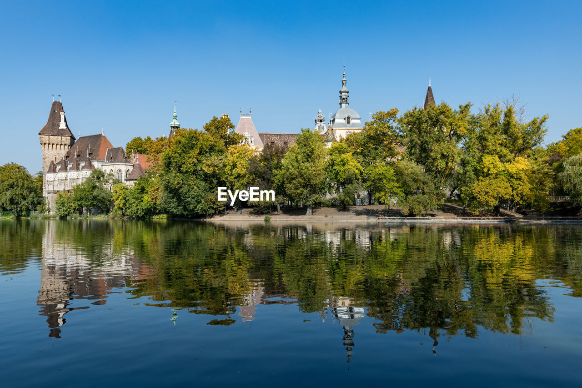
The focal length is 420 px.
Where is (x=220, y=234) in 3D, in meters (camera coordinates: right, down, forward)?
(-6.37, 3.71, 37.75)

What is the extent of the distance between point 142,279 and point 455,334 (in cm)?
1195

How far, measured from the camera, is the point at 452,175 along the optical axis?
197 feet

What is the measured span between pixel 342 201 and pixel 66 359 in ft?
199

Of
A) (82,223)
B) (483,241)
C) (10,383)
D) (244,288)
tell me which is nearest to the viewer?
(10,383)

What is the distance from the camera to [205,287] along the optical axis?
14633 mm

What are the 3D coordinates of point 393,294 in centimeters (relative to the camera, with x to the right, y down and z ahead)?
(325, 318, 1325)

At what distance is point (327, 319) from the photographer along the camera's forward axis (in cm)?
1097

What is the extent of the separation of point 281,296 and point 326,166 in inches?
2207

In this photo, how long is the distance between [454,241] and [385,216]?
1276 inches

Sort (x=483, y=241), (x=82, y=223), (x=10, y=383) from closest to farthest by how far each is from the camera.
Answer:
(x=10, y=383) < (x=483, y=241) < (x=82, y=223)

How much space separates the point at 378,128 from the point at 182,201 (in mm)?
33709

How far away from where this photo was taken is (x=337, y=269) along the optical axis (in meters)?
17.9

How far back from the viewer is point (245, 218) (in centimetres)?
6631

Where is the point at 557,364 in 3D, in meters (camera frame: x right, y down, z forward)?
(5.09, 3.26, 7.95)

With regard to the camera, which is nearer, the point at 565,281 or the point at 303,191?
the point at 565,281

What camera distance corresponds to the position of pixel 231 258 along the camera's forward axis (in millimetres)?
21953

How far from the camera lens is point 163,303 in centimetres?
1270

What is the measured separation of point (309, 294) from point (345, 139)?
62610mm

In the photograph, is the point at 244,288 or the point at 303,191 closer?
the point at 244,288

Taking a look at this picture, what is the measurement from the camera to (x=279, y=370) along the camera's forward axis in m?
7.87

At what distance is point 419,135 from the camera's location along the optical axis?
199 feet
